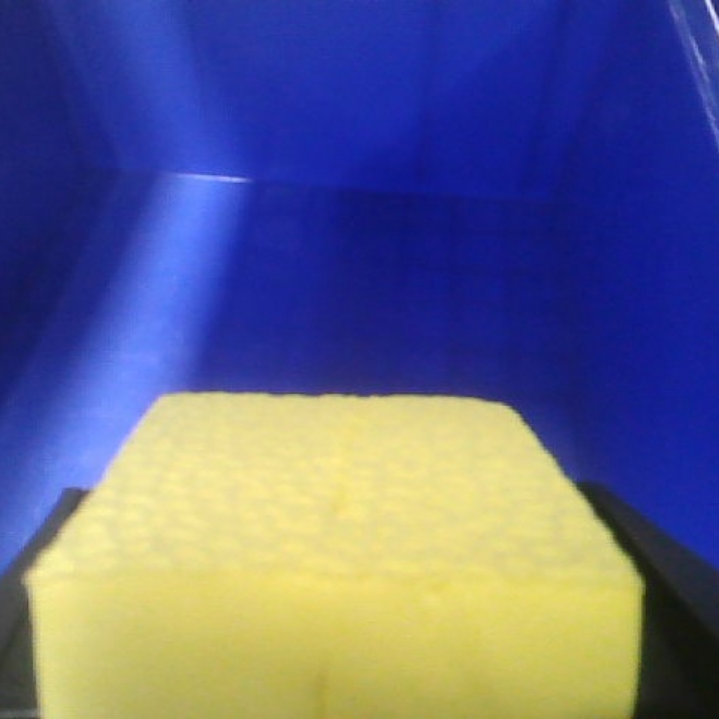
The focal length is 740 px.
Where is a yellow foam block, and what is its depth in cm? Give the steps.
Position in the image: (330, 554)
Endpoints: (39, 555), (629, 555)
Apparent span = 629 - 39 = 590 px
Physical span: about 6.0 cm
Distance from the camera = focal length * physical span / apparent span = 740 * 6.0 / 590 = 7.5 cm
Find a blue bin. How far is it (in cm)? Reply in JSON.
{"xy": [345, 270], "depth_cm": 44.7}
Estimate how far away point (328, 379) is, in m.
0.394
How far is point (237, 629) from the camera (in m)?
0.069
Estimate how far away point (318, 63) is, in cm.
42.9
